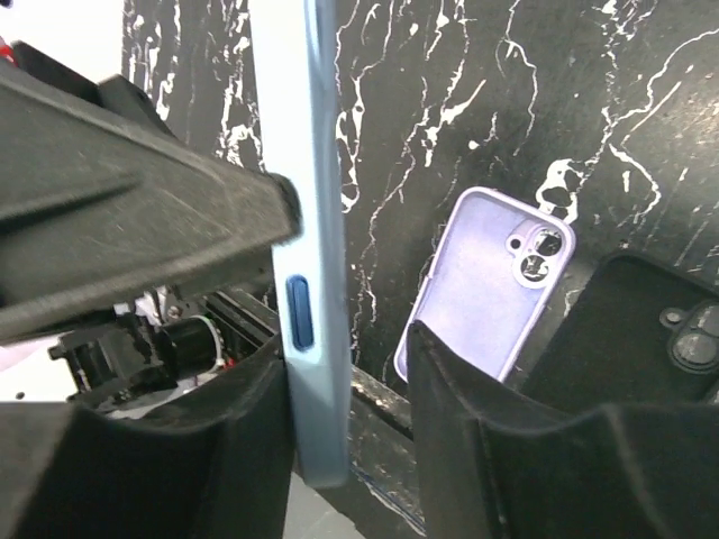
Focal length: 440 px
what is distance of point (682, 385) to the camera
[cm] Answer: 22.6 centimeters
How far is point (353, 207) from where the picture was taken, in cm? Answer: 34.7 centimeters
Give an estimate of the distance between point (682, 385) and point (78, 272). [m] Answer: 0.271 meters
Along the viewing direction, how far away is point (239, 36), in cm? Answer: 39.8 centimeters
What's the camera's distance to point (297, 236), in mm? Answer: 98 millimeters
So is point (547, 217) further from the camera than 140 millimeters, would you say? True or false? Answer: True
